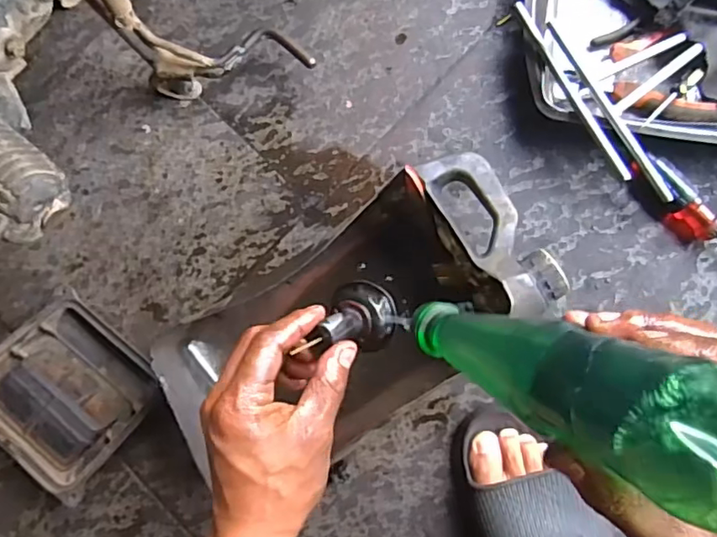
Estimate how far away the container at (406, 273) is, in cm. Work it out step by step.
Edges: (183, 438), (517, 210)
Actual span ≈ 36.1 cm
Apparent span = √((517 − 183)² + (438 − 210)²) = 404 px
Focal length ≈ 560 px
Distance = focal length × actual span / apparent span = 560 × 36.1 / 404 = 50.0 cm
